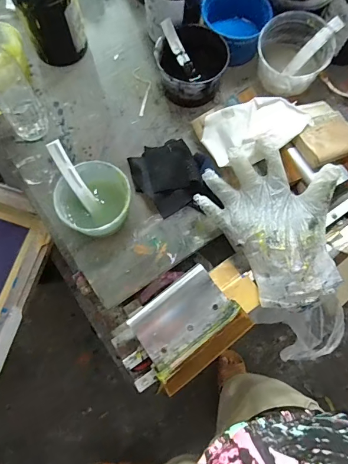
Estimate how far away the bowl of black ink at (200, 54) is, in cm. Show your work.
Edges: (191, 24), (191, 107)
Physical size: about 15.5 cm
Size in the image = 107 - 24 = 83 px
Focal length: about 360 px
Depth = focal length * physical size / size in the image = 360 * 15.5 / 83 = 67.2 cm
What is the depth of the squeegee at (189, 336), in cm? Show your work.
Edges: (136, 337), (229, 263)
Physical size: about 17.3 cm
Size in the image = sqrt((229 - 136)^2 + (337 - 263)^2) = 119 px
Depth = focal length * physical size / size in the image = 360 * 17.3 / 119 = 52.3 cm
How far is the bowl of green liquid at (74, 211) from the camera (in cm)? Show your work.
Edges: (53, 198), (131, 198)
Physical size: about 12.6 cm
Size in the image = 131 - 53 = 78 px
Depth = focal length * physical size / size in the image = 360 * 12.6 / 78 = 58.2 cm
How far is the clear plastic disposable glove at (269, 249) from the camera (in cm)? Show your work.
Edges: (274, 145), (281, 358)
Physical size: about 32.1 cm
Size in the image = sqrt((281 - 274)^2 + (358 - 145)^2) = 213 px
Depth = focal length * physical size / size in the image = 360 * 32.1 / 213 = 54.3 cm
